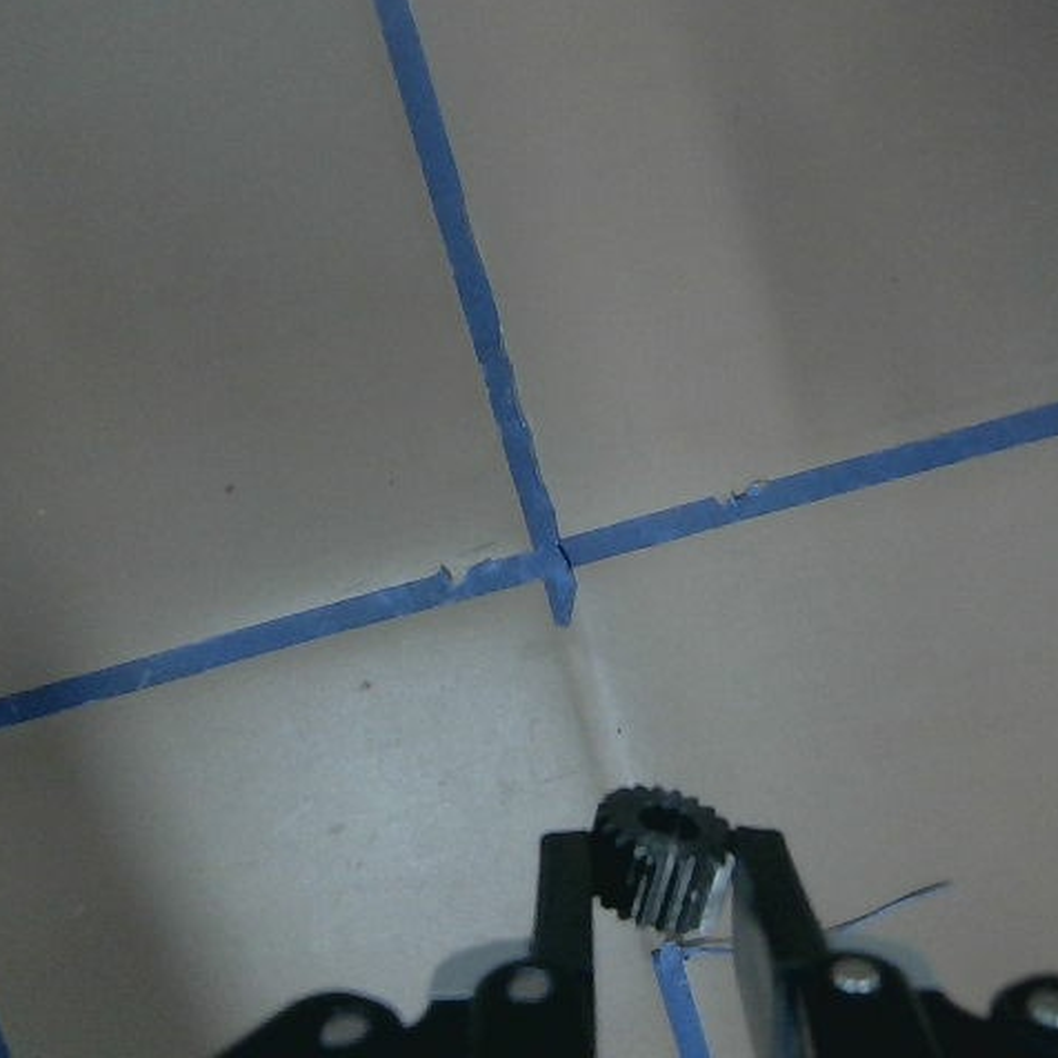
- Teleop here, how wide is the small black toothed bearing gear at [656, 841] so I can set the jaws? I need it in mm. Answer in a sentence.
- The physical width of the small black toothed bearing gear at [656, 841] comes out to 20 mm.
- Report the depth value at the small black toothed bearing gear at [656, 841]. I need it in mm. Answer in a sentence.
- The camera is separated from the small black toothed bearing gear at [656, 841] by 150 mm.
